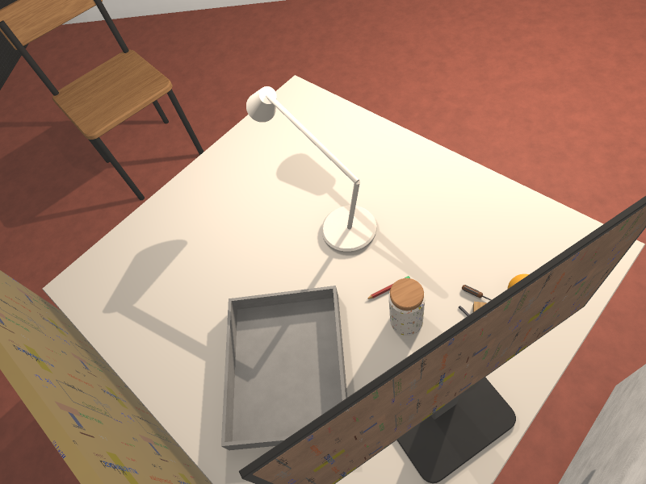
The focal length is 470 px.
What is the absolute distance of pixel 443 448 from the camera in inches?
35.25

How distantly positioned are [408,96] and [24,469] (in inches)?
92.60

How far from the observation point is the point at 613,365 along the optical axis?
1633mm

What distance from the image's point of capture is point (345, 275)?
113.5cm

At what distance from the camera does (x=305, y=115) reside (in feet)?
4.755

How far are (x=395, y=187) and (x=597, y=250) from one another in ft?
2.320

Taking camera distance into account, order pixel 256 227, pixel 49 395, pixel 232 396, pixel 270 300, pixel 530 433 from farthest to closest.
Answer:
1. pixel 530 433
2. pixel 256 227
3. pixel 270 300
4. pixel 232 396
5. pixel 49 395

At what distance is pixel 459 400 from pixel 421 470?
0.152 metres

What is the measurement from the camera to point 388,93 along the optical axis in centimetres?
251.5

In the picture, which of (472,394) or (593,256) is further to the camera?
(472,394)

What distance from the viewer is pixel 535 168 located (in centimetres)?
212.2

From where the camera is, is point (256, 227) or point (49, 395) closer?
point (49, 395)

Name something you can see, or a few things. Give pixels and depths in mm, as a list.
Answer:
- monitor (450,376): 644 mm
- bin (281,365): 1036 mm
- jar (406,306): 913 mm

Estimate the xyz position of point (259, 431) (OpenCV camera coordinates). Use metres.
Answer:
(-0.130, 0.390, 0.967)

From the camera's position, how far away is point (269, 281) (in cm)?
115.7

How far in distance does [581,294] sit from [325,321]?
53.1 centimetres

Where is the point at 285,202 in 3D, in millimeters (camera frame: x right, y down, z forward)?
(-102, -109, 1281)

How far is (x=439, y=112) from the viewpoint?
2.389 meters
